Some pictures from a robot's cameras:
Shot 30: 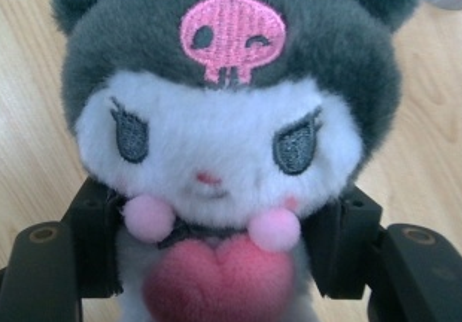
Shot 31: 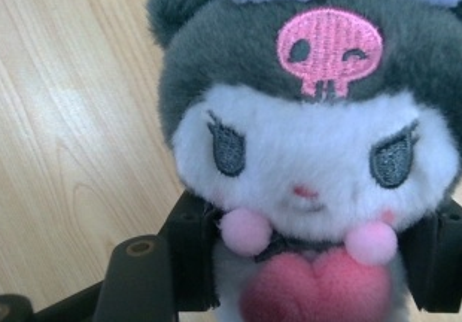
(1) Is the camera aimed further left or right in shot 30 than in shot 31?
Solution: right
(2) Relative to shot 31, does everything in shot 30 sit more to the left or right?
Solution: left
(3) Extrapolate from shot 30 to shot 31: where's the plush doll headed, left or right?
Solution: right
